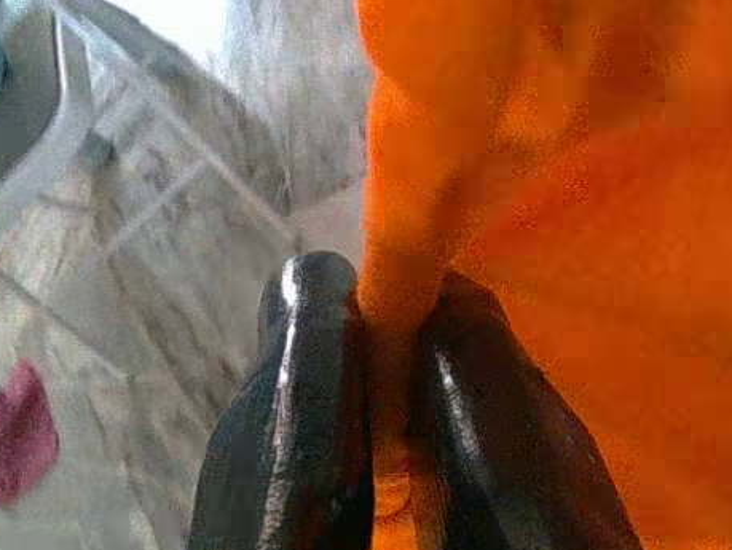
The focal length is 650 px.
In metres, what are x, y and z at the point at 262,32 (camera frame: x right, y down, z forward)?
(-0.208, -0.484, 1.262)

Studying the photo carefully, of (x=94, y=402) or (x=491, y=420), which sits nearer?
(x=491, y=420)

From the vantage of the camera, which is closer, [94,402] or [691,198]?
[691,198]

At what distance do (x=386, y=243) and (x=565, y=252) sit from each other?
0.04 metres

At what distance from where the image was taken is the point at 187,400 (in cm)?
105.8

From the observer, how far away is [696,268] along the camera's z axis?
0.10 metres

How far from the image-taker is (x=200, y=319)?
110.0cm

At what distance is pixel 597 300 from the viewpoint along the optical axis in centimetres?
10.3

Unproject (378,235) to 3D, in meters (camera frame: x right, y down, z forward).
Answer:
(0.001, -0.004, 0.069)

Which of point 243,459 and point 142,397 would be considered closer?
point 243,459

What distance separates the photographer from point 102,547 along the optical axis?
1061 mm

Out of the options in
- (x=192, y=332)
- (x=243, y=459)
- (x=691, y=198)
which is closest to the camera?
(x=243, y=459)

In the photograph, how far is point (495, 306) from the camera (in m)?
0.07

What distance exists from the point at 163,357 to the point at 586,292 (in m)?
1.10

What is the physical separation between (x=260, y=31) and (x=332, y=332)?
131.3cm

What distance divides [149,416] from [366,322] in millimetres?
1109

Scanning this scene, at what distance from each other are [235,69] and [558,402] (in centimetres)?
130.9

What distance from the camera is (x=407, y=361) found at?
77 mm

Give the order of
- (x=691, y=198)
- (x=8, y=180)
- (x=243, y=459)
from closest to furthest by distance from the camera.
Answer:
(x=243, y=459)
(x=691, y=198)
(x=8, y=180)

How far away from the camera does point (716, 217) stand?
96 millimetres

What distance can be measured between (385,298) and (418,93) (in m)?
0.02

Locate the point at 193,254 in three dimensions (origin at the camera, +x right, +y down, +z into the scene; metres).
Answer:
(-0.315, -0.038, 1.162)

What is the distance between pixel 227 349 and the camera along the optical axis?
1046 mm
